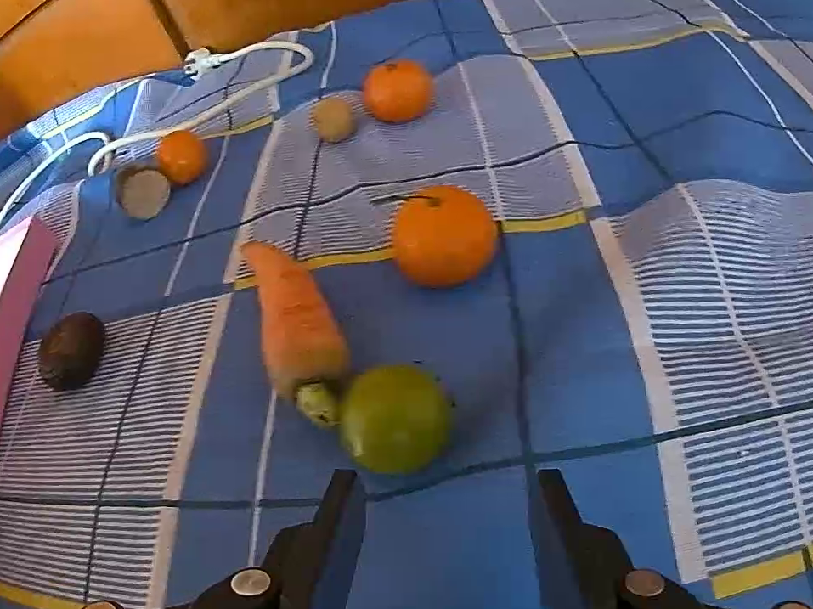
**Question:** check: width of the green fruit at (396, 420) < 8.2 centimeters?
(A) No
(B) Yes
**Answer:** B

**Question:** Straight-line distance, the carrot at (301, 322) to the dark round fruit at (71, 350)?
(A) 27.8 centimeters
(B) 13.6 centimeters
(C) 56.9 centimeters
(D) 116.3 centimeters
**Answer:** B

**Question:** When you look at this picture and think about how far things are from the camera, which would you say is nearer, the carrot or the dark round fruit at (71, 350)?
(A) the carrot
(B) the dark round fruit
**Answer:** A

